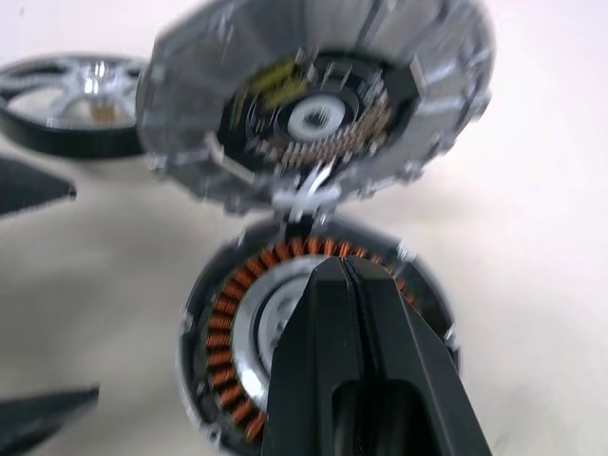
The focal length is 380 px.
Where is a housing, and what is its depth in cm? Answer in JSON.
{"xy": [237, 313], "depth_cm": 13.2}
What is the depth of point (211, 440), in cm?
10.8
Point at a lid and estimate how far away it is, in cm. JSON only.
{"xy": [313, 104], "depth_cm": 10.4}
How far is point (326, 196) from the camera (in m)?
0.135
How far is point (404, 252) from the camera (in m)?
0.146
